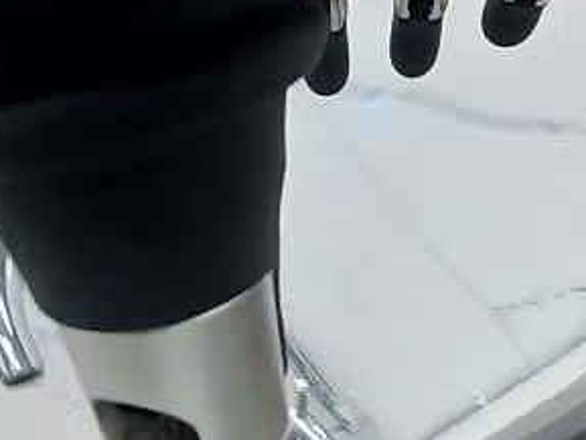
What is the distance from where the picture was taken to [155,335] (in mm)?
62

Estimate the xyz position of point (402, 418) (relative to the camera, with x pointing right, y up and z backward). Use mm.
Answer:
(101, -183, -557)

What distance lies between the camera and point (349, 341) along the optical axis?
0.572 metres

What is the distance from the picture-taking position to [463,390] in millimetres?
542

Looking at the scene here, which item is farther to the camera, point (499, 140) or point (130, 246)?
point (499, 140)

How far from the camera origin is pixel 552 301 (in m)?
0.518

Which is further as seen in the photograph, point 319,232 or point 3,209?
point 319,232

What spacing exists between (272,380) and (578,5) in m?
0.531

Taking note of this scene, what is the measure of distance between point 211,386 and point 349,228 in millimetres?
508

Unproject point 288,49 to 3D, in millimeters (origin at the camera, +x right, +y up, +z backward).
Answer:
(0, 16, -58)

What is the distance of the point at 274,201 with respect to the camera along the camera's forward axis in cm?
6.9

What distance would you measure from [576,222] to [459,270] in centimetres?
10.1

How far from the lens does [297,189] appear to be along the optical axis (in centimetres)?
58.1

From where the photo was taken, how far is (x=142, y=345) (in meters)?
0.062

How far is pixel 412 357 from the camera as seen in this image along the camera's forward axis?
55.5 centimetres

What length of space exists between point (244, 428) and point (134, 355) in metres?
0.015

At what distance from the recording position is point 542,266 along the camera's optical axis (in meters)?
0.520

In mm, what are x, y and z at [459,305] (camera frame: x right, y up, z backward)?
(147, -76, -542)

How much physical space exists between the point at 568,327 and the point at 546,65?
0.217 meters

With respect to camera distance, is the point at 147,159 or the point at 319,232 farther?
the point at 319,232
